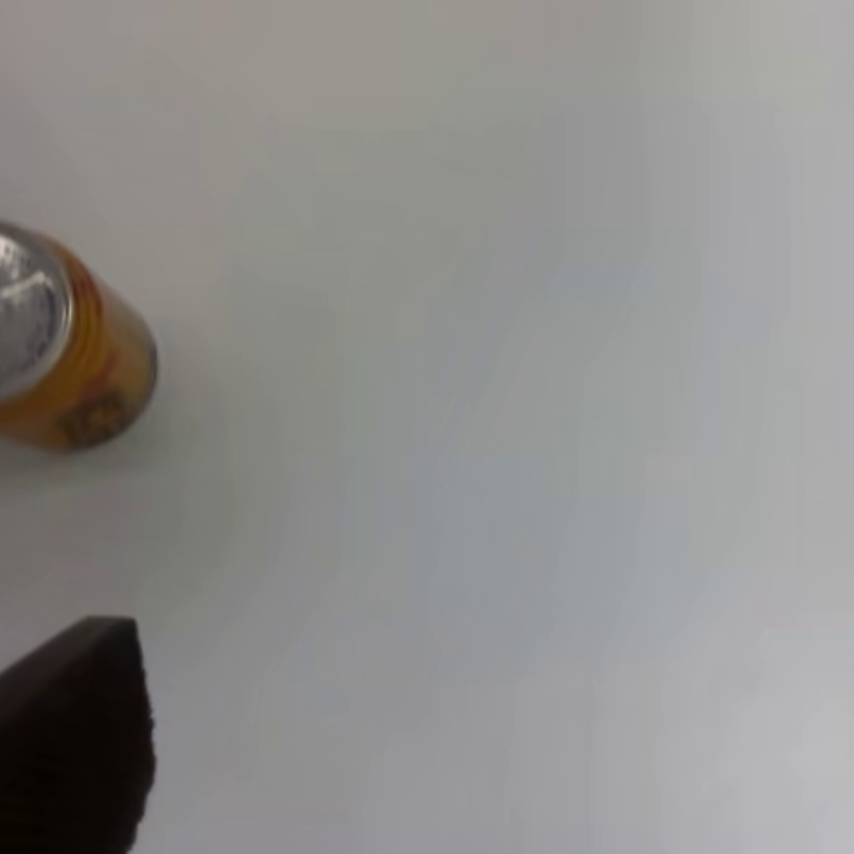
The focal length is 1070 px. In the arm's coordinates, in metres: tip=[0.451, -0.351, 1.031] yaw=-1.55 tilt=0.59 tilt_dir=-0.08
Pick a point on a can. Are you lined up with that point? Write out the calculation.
Can: at (66, 363)
Spot straight below the gripper: (497, 666)
Error right in the picture ≈ -0.135 m
Error up in the picture ≈ 0.095 m
Picture right, in the arm's axes = (cos(yaw), sin(yaw)) = (cos(-1.55), sin(-1.55)) = (0.021, -1.000)
Picture up, in the arm's axes = (-sin(yaw), cos(yaw)) = (1.000, 0.021)
Move = error right · picture right + error up · picture up = -0.135 · (0.021, -1.000) + 0.095 · (1.000, 0.021) = (0.092, 0.137) m
Goal = tip + move = (0.451, -0.351) + (0.092, 0.137) = (0.543, -0.214) m
Length of the move = √(0.092² + 0.137²) = 0.165 m
Lined up (within 0.02 m)? 0.165 ≥ 0.02, so no
